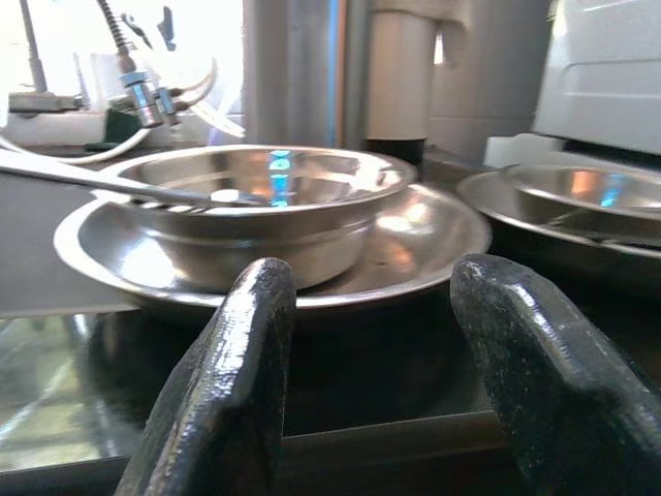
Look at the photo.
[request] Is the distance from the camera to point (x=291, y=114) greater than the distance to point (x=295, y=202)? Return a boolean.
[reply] True
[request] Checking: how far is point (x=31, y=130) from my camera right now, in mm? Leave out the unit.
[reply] 546
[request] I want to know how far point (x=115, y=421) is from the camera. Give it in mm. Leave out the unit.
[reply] 122
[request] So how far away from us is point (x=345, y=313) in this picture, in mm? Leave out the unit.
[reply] 134
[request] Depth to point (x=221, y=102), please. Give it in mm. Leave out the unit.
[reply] 535
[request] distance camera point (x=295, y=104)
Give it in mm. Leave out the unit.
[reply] 357
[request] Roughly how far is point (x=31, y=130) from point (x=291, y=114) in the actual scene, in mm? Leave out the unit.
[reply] 413
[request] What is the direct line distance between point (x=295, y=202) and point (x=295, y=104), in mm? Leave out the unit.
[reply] 156
